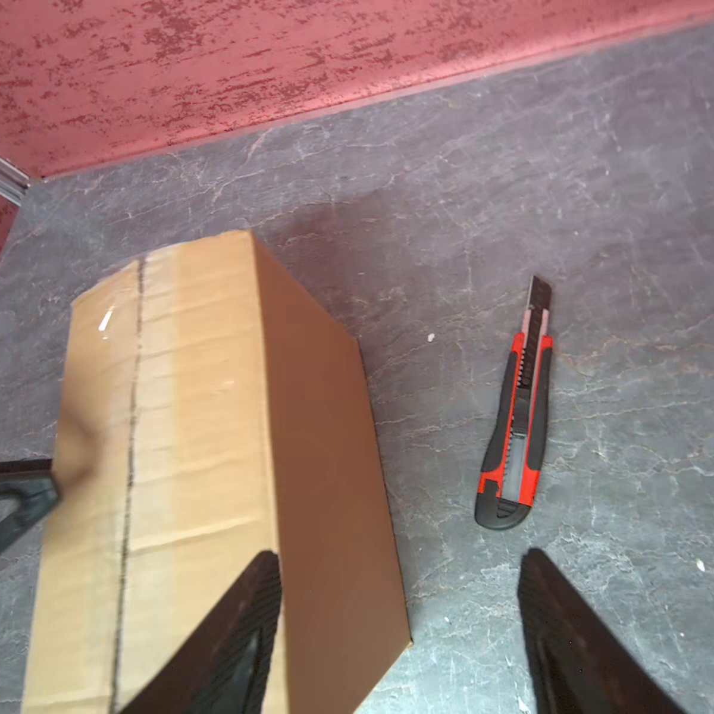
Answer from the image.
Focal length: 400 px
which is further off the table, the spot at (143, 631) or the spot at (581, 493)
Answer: spot at (143, 631)
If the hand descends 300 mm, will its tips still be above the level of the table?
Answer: No.
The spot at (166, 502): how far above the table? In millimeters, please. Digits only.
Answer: 168
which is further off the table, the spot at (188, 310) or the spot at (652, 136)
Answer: spot at (188, 310)
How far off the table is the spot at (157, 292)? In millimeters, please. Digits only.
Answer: 172
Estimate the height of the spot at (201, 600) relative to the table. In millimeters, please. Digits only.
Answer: 165
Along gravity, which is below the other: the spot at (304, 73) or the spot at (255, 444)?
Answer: spot at (304, 73)
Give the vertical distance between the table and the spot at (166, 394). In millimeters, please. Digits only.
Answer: 169
